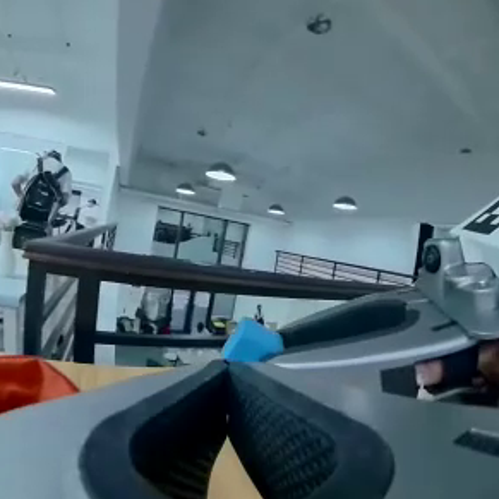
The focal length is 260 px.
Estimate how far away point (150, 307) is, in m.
7.662
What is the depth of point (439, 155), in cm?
389.1
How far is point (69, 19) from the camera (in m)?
2.646
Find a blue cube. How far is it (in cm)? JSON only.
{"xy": [251, 342], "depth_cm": 13.9}
